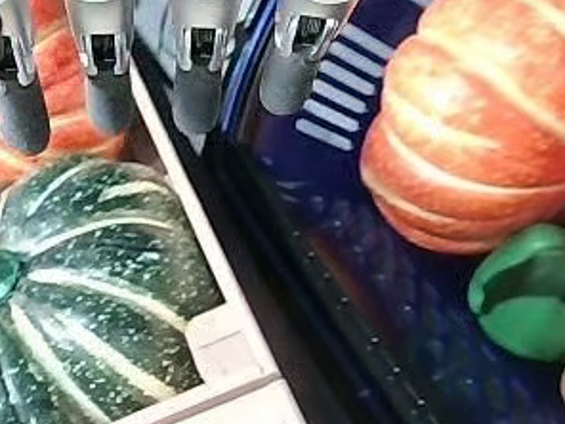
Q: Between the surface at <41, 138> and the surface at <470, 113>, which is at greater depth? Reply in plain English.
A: Between the surface at <41, 138> and the surface at <470, 113>, the object deeper in the scene is the surface at <470, 113>.
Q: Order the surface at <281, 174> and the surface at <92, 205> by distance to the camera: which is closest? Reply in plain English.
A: Between the surface at <281, 174> and the surface at <92, 205>, the one that comes first in depth is the surface at <92, 205>.
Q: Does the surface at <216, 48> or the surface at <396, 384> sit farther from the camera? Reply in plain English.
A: Between the surface at <216, 48> and the surface at <396, 384>, the greater distance from the camera belongs to the surface at <396, 384>.
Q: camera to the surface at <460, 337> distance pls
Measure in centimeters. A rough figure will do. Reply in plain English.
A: The surface at <460, 337> appears at a camera distance of 40 cm.
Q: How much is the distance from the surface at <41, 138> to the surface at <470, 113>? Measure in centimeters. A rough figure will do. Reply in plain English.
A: The vector from the surface at <41, 138> to the surface at <470, 113> has a length of 29 cm.
